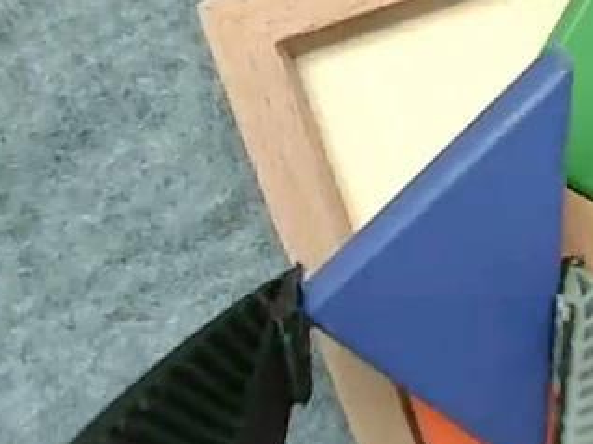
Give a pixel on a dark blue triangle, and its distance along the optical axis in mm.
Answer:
(458, 268), 114 mm

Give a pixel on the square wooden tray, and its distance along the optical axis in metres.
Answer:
(263, 129), 0.132 metres

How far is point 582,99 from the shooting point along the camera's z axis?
0.121m

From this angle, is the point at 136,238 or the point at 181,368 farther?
the point at 136,238

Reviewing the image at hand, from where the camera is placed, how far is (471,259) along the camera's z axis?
113mm

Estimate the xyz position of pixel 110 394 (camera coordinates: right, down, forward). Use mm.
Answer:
(-34, 31, 159)

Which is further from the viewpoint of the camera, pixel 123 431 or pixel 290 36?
pixel 290 36

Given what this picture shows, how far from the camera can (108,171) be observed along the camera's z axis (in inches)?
5.81

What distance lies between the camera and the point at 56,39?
14.2 cm

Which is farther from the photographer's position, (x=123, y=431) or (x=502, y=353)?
(x=502, y=353)

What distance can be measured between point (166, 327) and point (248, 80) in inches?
1.96

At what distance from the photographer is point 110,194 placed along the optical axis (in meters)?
0.149

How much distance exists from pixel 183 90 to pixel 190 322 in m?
0.042

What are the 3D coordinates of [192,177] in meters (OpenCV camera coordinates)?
(-0.018, -0.008, 0.145)

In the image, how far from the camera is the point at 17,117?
0.482 ft

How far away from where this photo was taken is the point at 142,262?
152 millimetres

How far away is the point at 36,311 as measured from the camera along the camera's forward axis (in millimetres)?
158

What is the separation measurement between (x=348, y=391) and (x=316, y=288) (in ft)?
0.097

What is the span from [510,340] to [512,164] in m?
0.028
